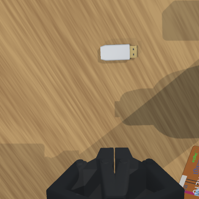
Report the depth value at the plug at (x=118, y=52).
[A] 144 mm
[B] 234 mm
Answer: B
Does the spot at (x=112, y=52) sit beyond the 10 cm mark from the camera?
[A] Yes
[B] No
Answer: A
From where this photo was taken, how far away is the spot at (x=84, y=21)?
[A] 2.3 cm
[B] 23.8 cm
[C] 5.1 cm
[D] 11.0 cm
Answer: B
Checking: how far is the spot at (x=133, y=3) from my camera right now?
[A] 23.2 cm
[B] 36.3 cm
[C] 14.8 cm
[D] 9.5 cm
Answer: A
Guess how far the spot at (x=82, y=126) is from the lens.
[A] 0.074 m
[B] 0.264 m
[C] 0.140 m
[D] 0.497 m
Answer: B
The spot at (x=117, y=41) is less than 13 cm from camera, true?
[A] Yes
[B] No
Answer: B
